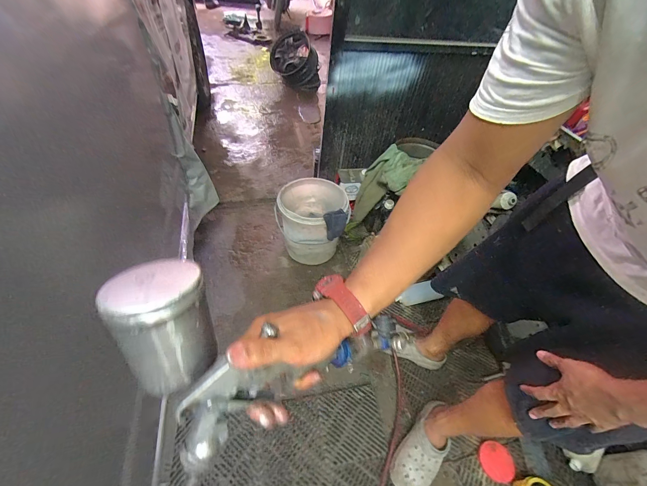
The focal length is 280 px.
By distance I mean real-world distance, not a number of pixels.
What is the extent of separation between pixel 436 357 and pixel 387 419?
0.269 meters

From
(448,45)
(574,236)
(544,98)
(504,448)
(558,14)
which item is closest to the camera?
(558,14)

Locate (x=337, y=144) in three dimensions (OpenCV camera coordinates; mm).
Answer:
(64, -459, 1317)

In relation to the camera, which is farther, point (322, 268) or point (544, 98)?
point (322, 268)

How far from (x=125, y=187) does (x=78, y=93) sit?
543 mm

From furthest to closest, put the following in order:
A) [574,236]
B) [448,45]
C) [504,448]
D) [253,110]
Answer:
1. [253,110]
2. [448,45]
3. [504,448]
4. [574,236]

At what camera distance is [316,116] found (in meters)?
2.152

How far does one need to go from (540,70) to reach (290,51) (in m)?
2.350

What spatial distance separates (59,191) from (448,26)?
181.8 cm

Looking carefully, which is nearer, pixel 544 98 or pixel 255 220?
pixel 544 98

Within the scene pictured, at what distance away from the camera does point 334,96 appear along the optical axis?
111.6 centimetres

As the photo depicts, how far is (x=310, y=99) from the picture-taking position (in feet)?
7.505

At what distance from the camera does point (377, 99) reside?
118.7 centimetres

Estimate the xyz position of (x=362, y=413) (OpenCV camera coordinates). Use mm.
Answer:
(127, 557, 927)

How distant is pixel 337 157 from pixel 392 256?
1.133 meters

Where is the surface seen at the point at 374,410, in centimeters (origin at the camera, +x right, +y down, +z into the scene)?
(17.0, 55.6, 94.3)

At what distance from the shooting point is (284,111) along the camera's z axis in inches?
81.65

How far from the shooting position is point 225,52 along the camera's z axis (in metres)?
2.298

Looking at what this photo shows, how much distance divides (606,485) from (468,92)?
1401 mm

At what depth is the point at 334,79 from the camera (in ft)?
3.473

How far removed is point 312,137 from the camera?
196.1 centimetres

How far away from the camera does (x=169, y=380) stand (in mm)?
244

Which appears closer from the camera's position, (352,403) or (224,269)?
(352,403)
